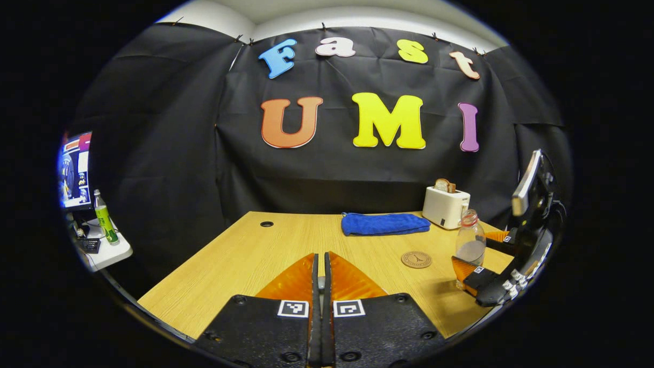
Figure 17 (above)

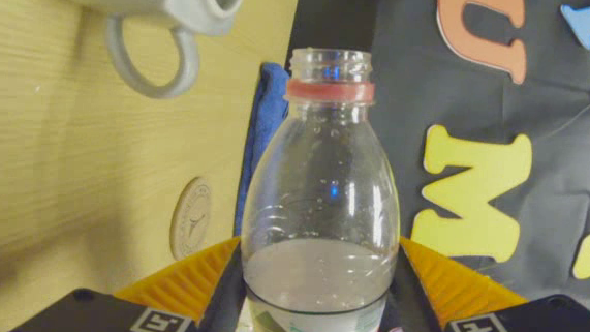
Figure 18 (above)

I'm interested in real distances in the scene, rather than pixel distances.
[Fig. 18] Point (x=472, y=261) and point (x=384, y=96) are 0.524 m apart.
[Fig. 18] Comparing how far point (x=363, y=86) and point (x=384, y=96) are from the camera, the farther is point (x=384, y=96).
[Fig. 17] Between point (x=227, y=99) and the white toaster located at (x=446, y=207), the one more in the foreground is the white toaster located at (x=446, y=207).
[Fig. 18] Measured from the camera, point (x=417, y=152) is 0.716 m away.
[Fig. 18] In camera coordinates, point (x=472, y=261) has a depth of 0.726 m.
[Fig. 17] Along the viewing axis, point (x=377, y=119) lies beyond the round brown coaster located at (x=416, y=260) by 0.323 m.
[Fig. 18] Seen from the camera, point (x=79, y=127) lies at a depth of 0.163 m.
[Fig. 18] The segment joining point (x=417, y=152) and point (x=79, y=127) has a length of 0.684 m.
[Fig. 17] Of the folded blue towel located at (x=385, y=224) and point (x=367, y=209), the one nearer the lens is the folded blue towel located at (x=385, y=224).
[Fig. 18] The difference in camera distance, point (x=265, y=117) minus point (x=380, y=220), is 0.367 m.
